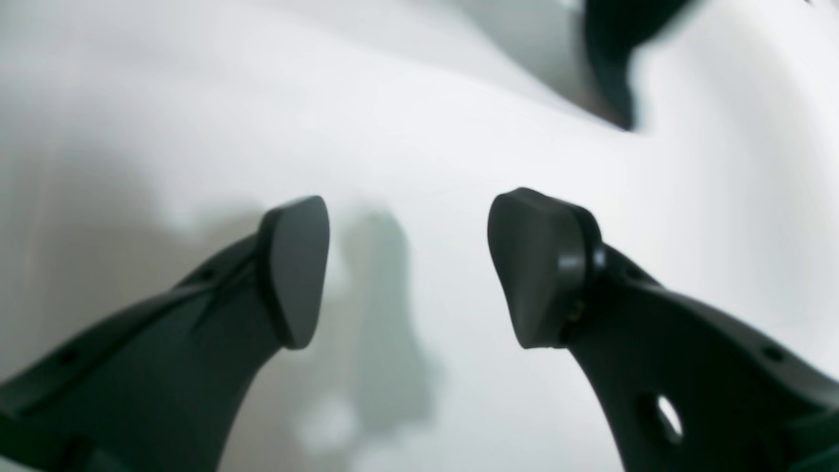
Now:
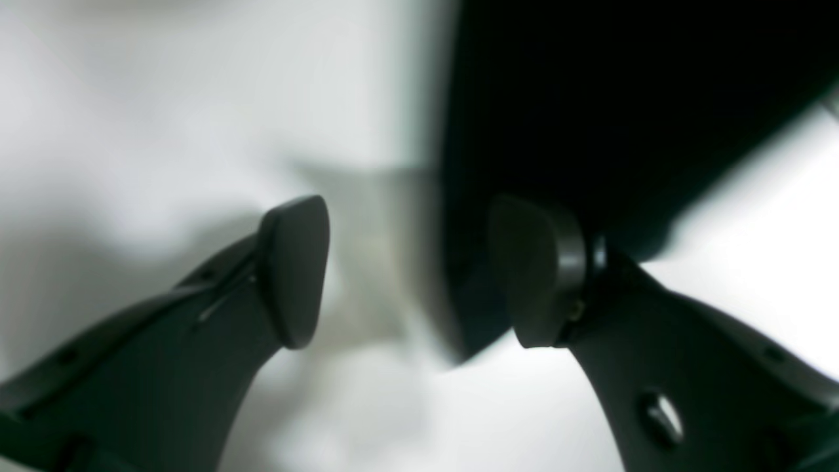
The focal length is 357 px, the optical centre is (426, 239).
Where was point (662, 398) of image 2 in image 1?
on the gripper
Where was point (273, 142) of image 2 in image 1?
[549, 89]
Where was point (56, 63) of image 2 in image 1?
[430, 23]
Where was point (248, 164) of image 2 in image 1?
[535, 99]
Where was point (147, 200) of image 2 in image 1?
[482, 107]
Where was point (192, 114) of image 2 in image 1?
[502, 64]
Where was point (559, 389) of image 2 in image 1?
[737, 288]
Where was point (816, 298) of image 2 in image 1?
out of view
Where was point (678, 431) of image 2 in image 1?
on the gripper
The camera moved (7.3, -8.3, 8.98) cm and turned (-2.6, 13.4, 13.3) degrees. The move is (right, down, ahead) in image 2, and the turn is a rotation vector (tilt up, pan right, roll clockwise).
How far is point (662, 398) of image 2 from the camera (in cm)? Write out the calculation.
Match in image 1: it moves with the camera, so can't triangulate
Depth ≈ 6.5 cm
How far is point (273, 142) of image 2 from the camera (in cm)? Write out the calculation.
Match in image 1: (549, 89)
Lens distortion: small
With the camera's turn undone = (549, 89) rotated by (2.6, -13.4, -13.3) degrees = (425, 62)
Shift in x = 425 - 273 = 152 px
Pixels from centre = 425 - 426 = -1 px
Depth = (focal length * move right - pixels from centre * move ahead) / shift = (357 * 7.3 - (-1) * 8.98) / 152 = (2606.1 - (-8.98)) / 152 = 2615.08 / 152 = 17.2 cm
